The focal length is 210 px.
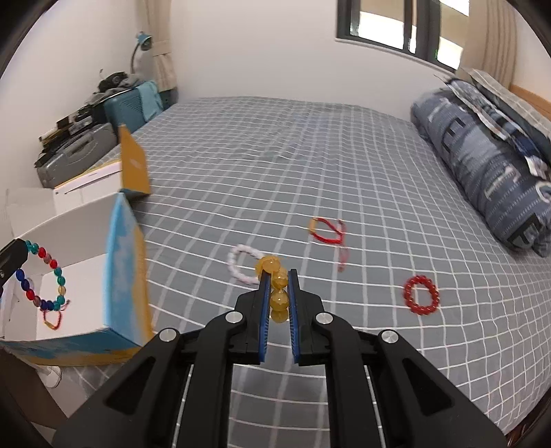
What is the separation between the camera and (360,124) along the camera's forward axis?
0.84 metres

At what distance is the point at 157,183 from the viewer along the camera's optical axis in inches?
20.05

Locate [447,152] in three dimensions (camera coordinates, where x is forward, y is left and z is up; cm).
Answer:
(61.2, -65.9, 28.4)

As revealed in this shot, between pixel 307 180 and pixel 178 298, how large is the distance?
408 millimetres

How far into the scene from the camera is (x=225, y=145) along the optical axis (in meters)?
0.70

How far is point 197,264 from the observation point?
322mm

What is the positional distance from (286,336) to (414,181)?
0.61m

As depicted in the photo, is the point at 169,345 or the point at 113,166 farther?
the point at 113,166

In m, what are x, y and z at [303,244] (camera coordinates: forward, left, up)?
(0.367, -0.039, -0.034)

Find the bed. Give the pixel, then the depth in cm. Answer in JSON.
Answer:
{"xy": [344, 165], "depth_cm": 61.6}

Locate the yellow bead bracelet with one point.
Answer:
(276,279)

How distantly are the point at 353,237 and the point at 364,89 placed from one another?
94.3 centimetres

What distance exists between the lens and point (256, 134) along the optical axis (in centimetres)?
76.6

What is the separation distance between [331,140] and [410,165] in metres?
0.32

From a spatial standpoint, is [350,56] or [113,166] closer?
[113,166]

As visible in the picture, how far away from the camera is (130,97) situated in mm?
763

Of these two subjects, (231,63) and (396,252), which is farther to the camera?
(231,63)

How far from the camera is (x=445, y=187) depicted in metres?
0.57

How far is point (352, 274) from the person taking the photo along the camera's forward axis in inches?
12.60
